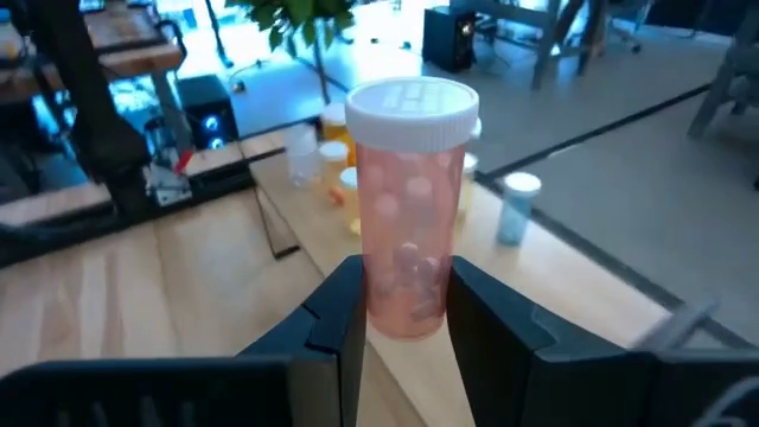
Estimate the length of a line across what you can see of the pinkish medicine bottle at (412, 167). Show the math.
Actual size ≈ 6.6 cm
Edge pixels: (412, 76), (412, 337)
Size in the image = 337 - 76 = 261 px
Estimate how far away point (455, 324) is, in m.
0.094
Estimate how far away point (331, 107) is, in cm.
41.9
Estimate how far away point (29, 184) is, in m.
1.378
